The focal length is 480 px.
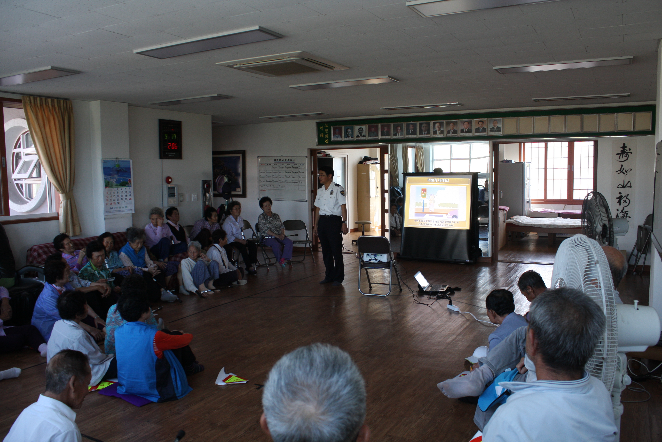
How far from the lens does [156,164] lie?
8086 millimetres

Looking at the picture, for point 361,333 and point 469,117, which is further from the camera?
point 469,117

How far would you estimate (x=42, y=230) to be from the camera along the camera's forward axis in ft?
21.2

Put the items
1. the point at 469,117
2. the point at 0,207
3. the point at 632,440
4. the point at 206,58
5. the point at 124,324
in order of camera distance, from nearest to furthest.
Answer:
the point at 632,440 < the point at 124,324 < the point at 206,58 < the point at 0,207 < the point at 469,117

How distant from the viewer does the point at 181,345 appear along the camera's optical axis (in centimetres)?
346

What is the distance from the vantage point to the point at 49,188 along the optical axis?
6.69 meters

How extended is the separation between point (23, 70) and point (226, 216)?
474 centimetres

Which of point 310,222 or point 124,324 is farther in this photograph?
point 310,222

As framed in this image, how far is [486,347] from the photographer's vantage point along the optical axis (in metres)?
3.90

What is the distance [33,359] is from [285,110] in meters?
5.55

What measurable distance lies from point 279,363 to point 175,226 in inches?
278

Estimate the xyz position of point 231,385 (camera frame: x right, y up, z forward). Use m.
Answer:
(-0.77, -1.27, 3.69)

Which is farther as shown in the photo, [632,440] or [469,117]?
[469,117]

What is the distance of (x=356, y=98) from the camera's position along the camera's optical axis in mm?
7137

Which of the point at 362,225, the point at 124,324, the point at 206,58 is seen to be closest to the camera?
the point at 124,324

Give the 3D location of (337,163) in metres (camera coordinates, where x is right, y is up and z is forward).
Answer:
(0.17, 1.52, 12.73)

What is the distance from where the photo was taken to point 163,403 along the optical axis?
3.42m

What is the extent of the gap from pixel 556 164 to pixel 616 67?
8.86m

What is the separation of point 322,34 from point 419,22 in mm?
773

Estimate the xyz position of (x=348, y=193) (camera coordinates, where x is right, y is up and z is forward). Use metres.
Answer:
(0.50, 0.77, 13.27)

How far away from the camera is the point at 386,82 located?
584 cm

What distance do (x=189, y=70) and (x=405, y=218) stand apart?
5.11 metres

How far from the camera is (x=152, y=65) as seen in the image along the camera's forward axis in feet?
15.9
